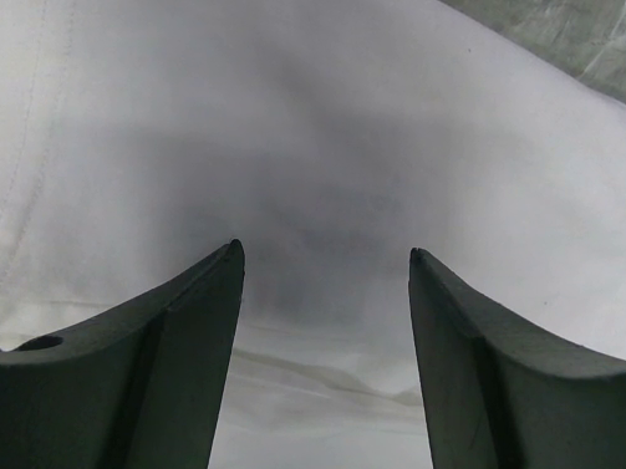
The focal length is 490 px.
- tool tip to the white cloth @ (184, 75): 0.066 m
